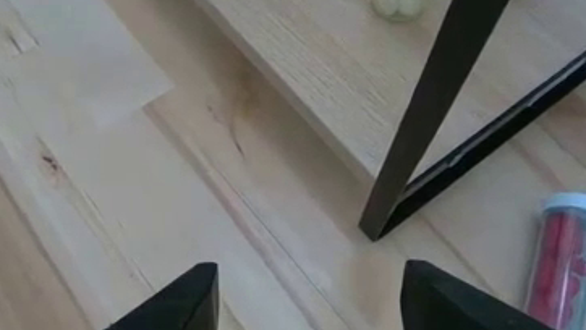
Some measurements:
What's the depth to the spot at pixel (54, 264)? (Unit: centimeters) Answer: 22.9
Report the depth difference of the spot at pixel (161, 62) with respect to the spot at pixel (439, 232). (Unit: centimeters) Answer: 3.8
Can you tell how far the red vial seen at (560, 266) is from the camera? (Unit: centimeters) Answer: 22.3
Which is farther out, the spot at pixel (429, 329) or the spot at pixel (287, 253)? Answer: spot at pixel (287, 253)
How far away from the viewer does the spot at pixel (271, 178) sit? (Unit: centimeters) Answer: 25.2
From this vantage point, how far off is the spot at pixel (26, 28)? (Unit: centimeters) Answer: 28.9
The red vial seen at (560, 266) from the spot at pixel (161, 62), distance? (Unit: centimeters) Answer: 21.5
